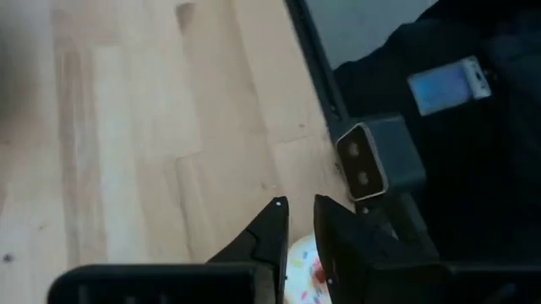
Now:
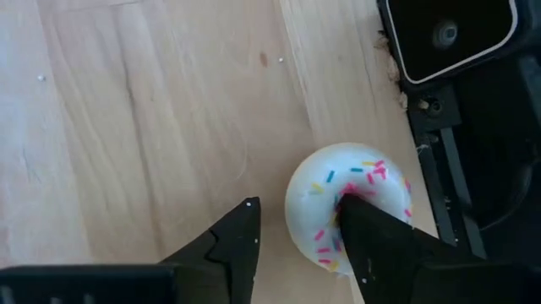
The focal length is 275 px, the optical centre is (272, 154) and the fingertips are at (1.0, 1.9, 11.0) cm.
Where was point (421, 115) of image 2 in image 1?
[365, 217]
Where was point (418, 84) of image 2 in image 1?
[357, 201]
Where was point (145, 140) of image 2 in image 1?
[191, 234]
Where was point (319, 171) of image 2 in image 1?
[297, 253]
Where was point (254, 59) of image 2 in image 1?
[258, 187]
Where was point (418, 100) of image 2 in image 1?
[362, 208]
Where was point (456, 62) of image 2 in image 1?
[369, 194]
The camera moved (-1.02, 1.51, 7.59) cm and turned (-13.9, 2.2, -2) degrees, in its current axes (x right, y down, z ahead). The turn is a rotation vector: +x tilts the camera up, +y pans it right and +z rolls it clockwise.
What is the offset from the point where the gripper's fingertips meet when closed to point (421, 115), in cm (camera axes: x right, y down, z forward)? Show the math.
In image 1: (365, 217)
Lens distortion: small
Corrected for the turn = (365, 217) rotated by (13.9, -2.2, 2) degrees = (350, 152)
Shift in x = 350 − 421 = -71 px
Pixels from centre = 350 − 272 = 78 px
Depth = (focal length × move right − pixels from centre × move ahead) / shift = (275 × (-1.02) − 78 × 7.59) / (-71) = (-280.5 − 592.02) / (-71) = -872.52 / (-71) = 12.3 cm
Right of the camera = (x − centre x) × depth / focal length = (421 − 272) × 12.3 / 275 = 6.7 cm
Down from the camera = (y − centre y) × depth / focal length = (115 − 154) × 12.3 / 275 = -1.7 cm
From the fingertips = (right, down, depth) − fingertips = (6.7, -1.7, 12.3) − (1.0, 1.9, 11.0) = (5.7, -3.6, 1.3) cm
Between the fingers? no
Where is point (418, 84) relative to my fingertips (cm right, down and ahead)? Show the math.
In image 1: (357, 201)
Lens distortion: small
Corrected for the turn = (357, 201) rotated by (13.9, -2.2, 2) degrees = (344, 136)
Shift in x = 344 − 418 = -74 px
Pixels from centre = 344 − 272 = 72 px
Depth = (focal length × move right − pixels from centre × move ahead) / shift = (275 × (-1.02) − 72 × 7.59) / (-74) = (-280.5 − 546.48) / (-74) = -826.98 / (-74) = 11.2 cm
Right of the camera = (x − centre x) × depth / focal length = (418 − 272) × 11.2 / 275 = 5.9 cm
Down from the camera = (y − centre y) × depth / focal length = (84 − 154) × 11.2 / 275 = -2.9 cm
From the fingertips = (right, down, depth) − fingertips = (5.9, -2.9, 11.2) − (1.0, 1.9, 11.0) = (4.9, -4.8, 0.2) cm
Between the fingers? no
